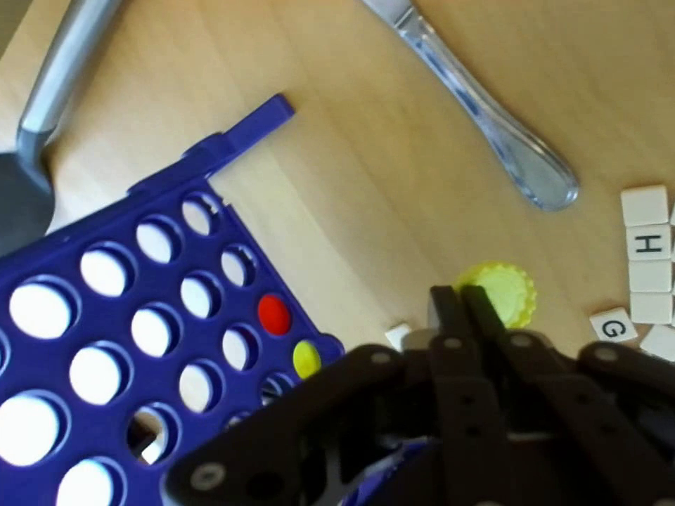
1. Which of these is closer to the viewer: the yellow disc at (510, 295) or point (184, 222)?
(A) the yellow disc at (510, 295)
(B) point (184, 222)
A
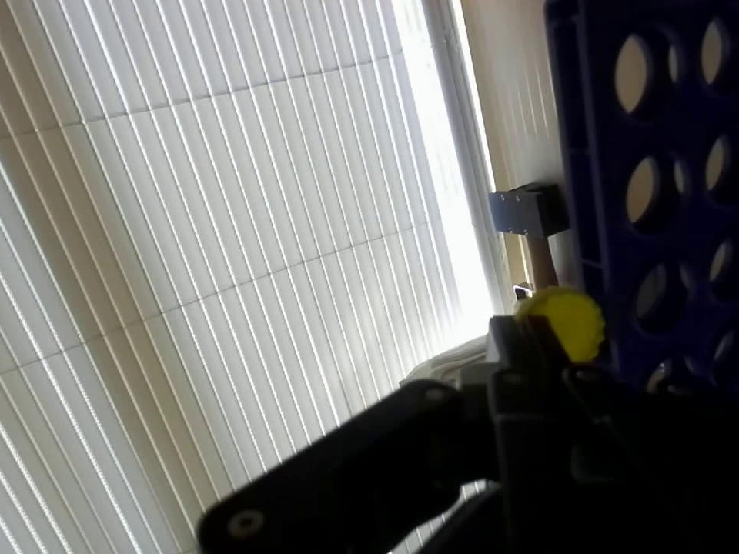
2. Which of these is closer to the viewer: point (178, 368) or the mallet at (530, 215)?
(A) point (178, 368)
(B) the mallet at (530, 215)
B
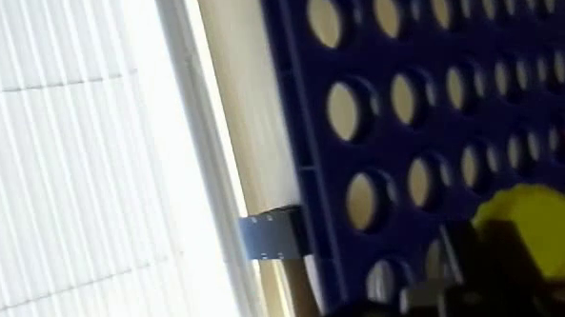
3. Which of these is closer to the viewer: the grid at (372, 59) or the held token at (547, 227)?
(A) the grid
(B) the held token
B
